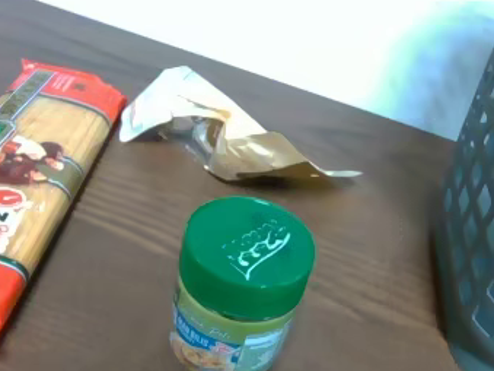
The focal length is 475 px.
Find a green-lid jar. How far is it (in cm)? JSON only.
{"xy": [245, 291], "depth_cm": 21.1}
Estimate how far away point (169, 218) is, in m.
0.355
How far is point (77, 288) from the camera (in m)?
0.286
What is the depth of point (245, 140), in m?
0.384
